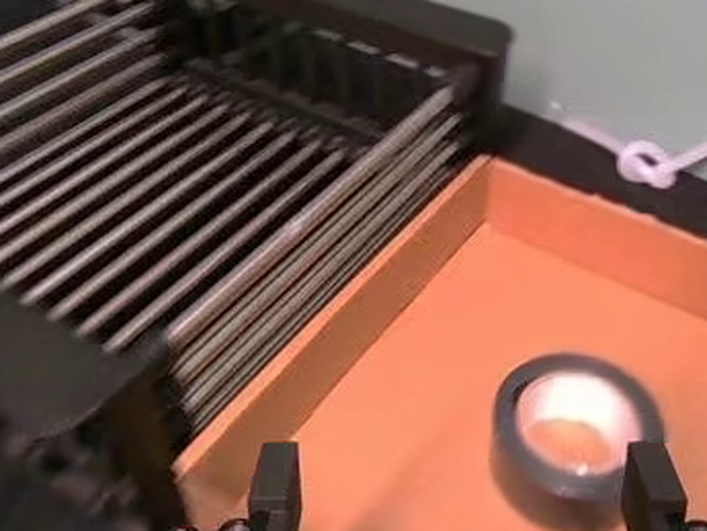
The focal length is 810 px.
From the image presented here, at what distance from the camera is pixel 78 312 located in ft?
1.18

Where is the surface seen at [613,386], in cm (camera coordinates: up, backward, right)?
(-4.4, -28.8, 9.5)

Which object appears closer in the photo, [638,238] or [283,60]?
[638,238]

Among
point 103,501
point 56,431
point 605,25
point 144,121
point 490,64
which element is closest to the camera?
point 56,431

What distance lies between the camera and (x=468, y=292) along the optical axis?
1.188ft

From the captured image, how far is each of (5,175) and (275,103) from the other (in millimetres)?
140

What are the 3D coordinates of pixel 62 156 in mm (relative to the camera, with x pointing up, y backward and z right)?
(56, -423, -147)

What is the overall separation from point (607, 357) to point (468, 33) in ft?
0.51

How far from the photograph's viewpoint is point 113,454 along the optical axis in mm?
232

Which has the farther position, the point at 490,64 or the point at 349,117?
the point at 349,117

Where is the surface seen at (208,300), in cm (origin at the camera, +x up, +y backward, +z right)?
(-1.0, -25.5, -4.4)

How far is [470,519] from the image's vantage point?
281 millimetres

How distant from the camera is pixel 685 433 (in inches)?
11.87

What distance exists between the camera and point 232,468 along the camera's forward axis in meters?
0.28

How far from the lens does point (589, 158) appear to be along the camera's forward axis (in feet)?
1.42

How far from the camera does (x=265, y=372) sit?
0.28 m

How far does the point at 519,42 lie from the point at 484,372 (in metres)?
0.21

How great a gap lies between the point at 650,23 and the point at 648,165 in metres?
0.08

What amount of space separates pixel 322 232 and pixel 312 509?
0.319 ft

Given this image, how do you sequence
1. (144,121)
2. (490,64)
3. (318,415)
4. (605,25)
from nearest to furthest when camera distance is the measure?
(318,415) → (490,64) → (605,25) → (144,121)

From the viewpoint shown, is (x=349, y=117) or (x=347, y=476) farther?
(x=349, y=117)

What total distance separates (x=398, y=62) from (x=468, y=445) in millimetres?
192

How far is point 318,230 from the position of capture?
11.70 inches
